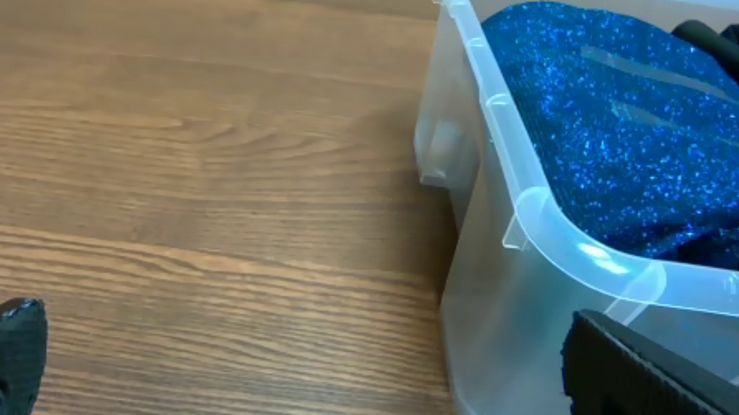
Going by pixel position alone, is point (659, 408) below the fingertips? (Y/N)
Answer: Y.
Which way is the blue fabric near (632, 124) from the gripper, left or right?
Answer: Right.
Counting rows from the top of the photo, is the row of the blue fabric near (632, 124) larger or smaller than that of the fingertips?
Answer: Smaller.
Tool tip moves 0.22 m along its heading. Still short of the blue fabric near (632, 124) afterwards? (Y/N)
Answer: N.
